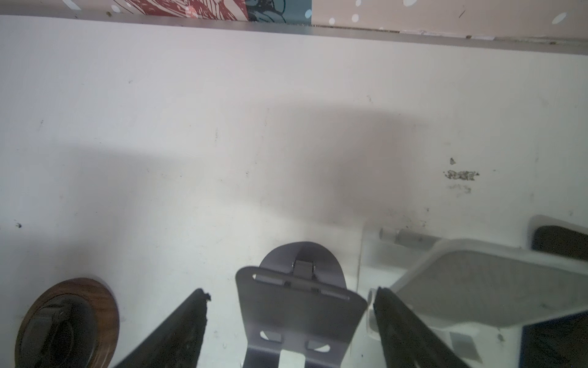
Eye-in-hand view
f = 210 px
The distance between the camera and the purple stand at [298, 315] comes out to 10.2 cm.
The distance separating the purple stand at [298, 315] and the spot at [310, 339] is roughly 2.5 cm.
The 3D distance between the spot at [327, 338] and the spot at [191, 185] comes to 18.1 cm.
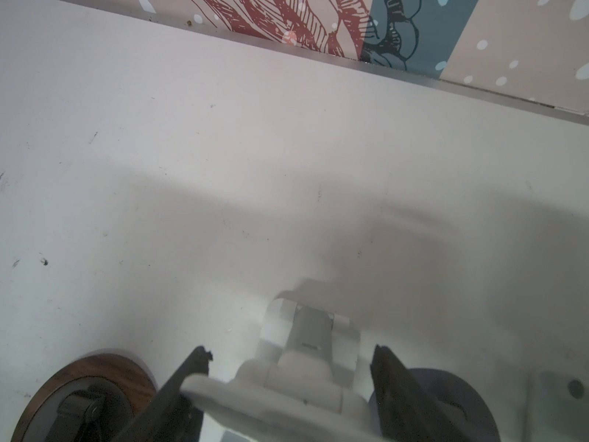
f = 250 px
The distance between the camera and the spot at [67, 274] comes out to 19.5 cm.
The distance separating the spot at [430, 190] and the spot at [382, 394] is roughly 16.9 cm.
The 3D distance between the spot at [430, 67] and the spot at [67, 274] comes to 38.4 cm.
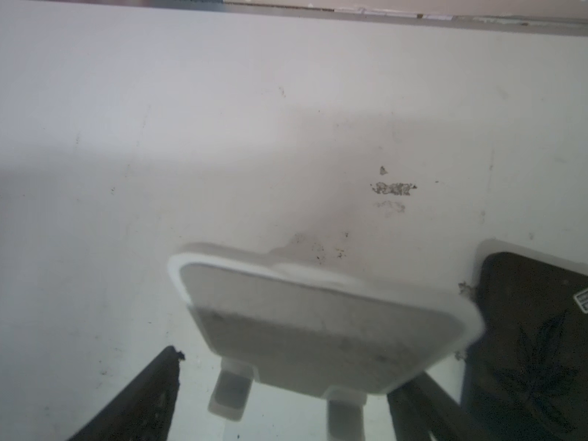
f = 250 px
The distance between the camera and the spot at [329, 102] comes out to 20.1 cm.
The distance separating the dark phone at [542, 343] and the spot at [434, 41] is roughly 22.0 cm.
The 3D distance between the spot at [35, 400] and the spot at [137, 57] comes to 25.3 cm.
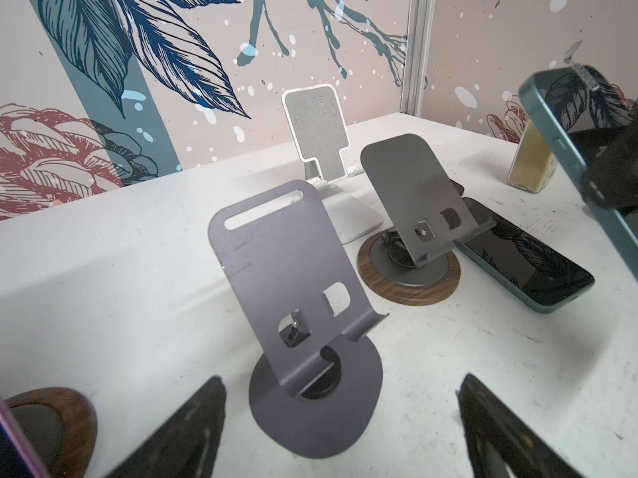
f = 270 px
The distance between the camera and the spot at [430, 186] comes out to 20.8 cm.
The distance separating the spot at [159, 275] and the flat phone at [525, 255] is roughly 34.5 cm.
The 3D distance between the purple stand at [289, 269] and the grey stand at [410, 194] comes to 11.8 cm.
